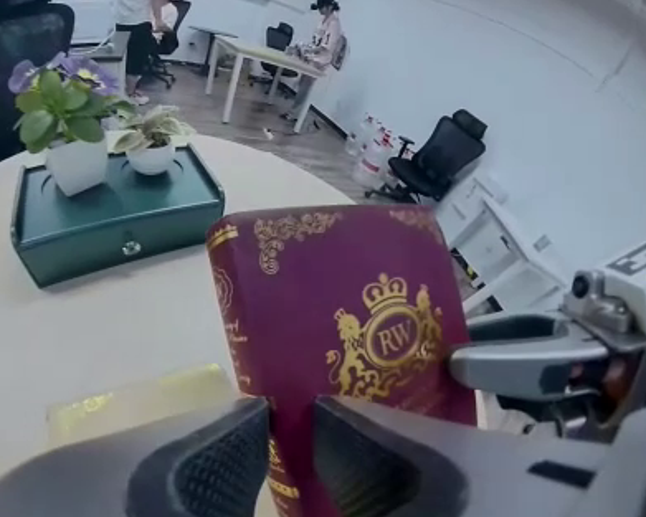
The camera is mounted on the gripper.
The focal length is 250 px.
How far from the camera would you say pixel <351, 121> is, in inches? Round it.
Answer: Around 131 in
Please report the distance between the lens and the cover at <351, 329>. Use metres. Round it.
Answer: Around 0.12 m
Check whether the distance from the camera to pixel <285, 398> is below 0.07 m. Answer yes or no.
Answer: No
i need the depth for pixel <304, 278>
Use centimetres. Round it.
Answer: Around 11 cm
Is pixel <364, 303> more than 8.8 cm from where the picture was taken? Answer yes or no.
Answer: Yes
